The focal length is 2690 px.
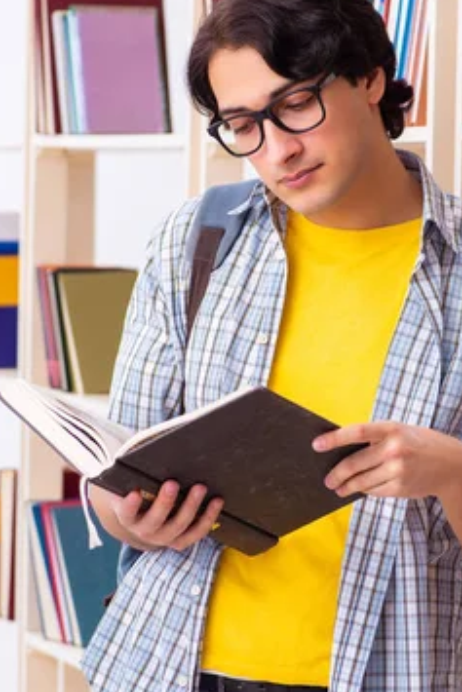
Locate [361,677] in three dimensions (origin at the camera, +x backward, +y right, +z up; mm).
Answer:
(-2596, 126, -321)

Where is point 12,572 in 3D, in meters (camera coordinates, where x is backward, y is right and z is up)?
(-5.04, -0.41, -0.42)

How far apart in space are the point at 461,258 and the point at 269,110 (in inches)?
11.0

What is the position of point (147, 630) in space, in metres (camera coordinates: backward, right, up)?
(-2.77, -0.09, -0.29)

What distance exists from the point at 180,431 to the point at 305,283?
0.46m

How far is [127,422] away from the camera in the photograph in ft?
9.19

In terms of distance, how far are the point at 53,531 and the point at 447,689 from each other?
1995 millimetres

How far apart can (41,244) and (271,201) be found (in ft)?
6.59

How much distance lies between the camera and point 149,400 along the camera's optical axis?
2794 mm

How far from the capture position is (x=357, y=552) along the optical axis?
2643 mm

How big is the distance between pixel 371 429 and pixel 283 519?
237mm

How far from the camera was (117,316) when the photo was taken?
4.64 m

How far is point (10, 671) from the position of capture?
7.73 meters

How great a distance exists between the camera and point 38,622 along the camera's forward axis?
481cm

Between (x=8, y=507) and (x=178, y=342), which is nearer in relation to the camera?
(x=178, y=342)

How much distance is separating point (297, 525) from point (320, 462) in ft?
0.59

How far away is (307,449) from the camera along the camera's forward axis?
237 cm

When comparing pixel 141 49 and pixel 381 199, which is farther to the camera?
pixel 141 49

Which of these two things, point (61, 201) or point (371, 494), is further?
point (61, 201)

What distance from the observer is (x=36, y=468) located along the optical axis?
480cm

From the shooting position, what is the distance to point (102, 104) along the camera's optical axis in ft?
15.2
